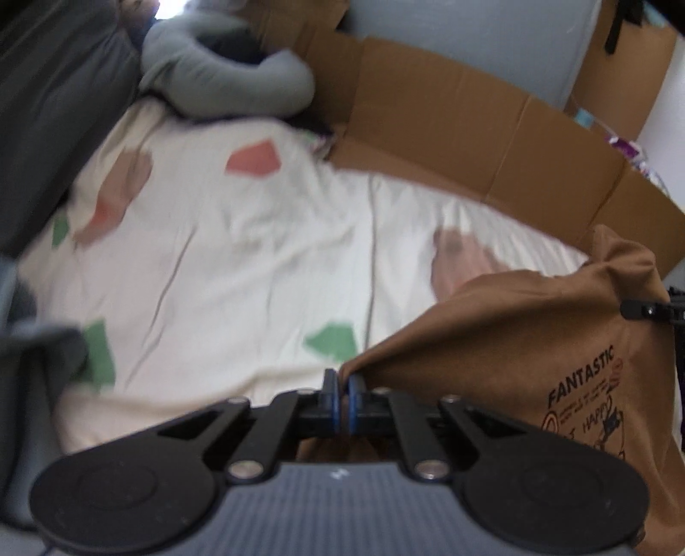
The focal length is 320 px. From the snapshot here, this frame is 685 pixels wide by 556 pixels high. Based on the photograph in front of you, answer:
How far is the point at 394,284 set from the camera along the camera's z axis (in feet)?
1.038

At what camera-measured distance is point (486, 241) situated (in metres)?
0.396

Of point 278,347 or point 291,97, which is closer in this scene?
point 278,347

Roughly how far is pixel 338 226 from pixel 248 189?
0.370 feet

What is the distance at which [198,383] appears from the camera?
22.2 cm

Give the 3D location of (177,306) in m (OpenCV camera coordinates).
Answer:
(-0.145, 0.005, 0.256)

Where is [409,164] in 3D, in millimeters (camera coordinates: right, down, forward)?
(134, -257, 544)

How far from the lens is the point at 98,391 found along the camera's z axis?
187mm

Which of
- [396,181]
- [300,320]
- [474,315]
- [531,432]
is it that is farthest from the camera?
[396,181]

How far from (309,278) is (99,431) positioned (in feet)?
0.771

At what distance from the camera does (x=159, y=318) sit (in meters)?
0.244

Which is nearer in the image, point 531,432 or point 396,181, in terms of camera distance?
point 531,432

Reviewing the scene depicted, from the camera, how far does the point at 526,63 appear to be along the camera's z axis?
0.351 meters

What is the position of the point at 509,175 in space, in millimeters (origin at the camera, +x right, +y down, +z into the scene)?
(308, -225, 477)

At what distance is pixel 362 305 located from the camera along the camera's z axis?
292 millimetres

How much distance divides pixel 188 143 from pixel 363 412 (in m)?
0.379

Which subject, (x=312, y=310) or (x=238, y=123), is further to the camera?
(x=238, y=123)

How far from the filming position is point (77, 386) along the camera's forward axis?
18.2 centimetres

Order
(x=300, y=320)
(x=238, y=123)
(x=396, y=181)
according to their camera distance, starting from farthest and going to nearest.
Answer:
(x=396, y=181) → (x=238, y=123) → (x=300, y=320)

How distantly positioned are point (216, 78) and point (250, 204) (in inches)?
7.24

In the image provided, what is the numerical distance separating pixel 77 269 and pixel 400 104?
55.7cm

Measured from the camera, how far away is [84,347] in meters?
0.192

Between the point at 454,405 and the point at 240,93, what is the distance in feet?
1.379
